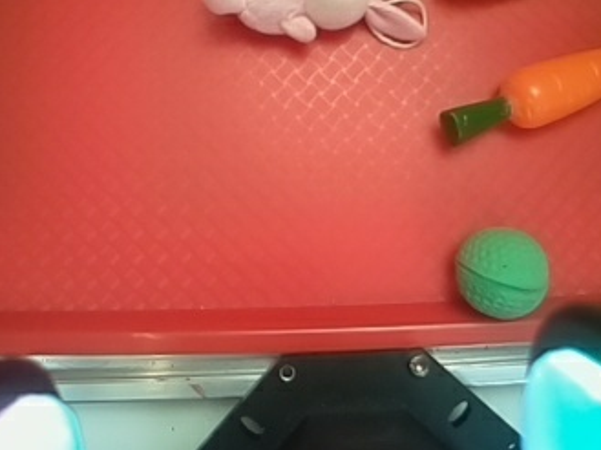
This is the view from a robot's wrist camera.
* **the carrot depth from viewpoint:** 11.3 in
* **the green ball width estimate:** 1.6 in
